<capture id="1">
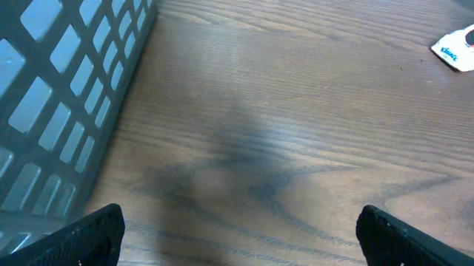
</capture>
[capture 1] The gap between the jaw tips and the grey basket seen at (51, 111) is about twelve centimetres.
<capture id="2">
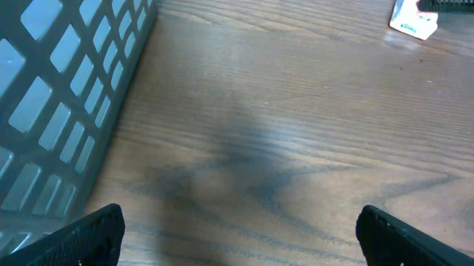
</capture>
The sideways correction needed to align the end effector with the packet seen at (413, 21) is twenty-five centimetres to the right.
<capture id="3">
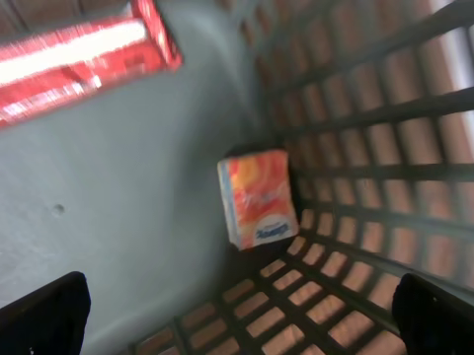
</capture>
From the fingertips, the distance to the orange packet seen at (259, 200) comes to seventeen centimetres.
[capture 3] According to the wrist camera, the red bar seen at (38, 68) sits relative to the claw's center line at five centimetres up.
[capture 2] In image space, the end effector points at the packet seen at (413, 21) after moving up.
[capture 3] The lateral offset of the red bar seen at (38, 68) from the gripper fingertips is thirteen centimetres to the left.
